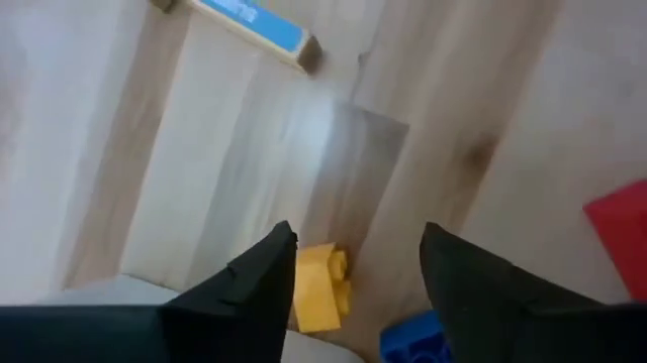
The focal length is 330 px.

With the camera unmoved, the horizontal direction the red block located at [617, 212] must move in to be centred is left.
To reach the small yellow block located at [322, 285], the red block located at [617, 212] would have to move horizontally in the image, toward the left.
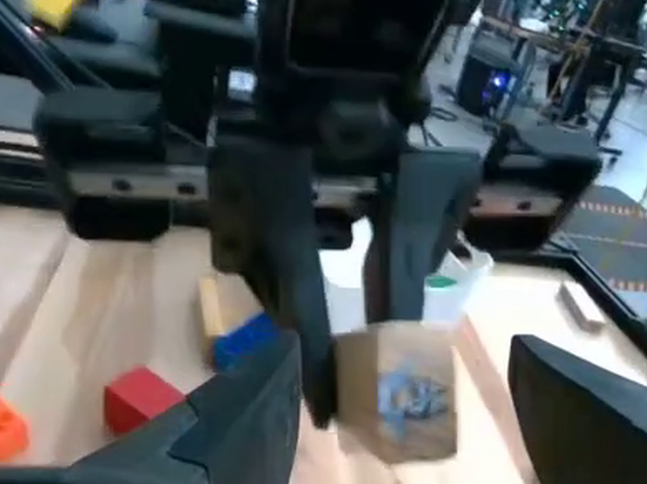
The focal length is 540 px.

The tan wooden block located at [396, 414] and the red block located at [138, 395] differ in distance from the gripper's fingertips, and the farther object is the red block.
